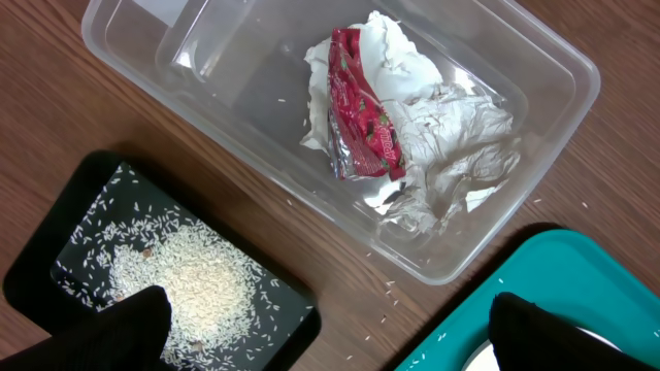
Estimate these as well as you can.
Which side of the black tray seen at 52,307 do I nudge, left or right, so it ends up closer to the middle of the image?
left
Should the operator aim the camera further right or left to frame the black tray seen at 52,307 in the middle?
left
